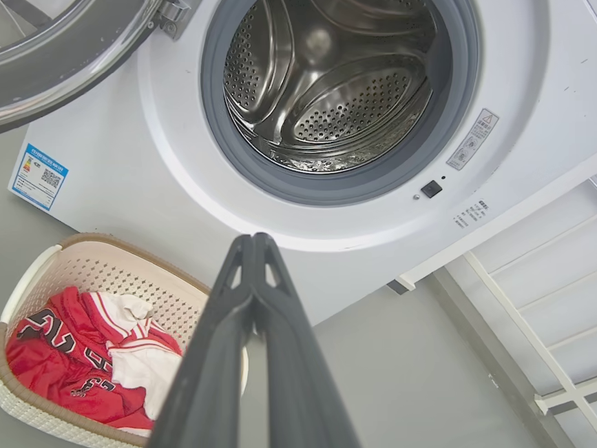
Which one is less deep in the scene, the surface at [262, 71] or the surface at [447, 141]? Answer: surface at [447, 141]
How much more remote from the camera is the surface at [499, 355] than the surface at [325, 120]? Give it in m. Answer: 0.962
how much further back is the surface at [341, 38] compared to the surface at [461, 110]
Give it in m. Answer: 0.283
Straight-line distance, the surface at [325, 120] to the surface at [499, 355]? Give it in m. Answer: 1.634
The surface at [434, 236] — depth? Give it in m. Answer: 0.550
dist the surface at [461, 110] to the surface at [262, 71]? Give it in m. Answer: 0.484
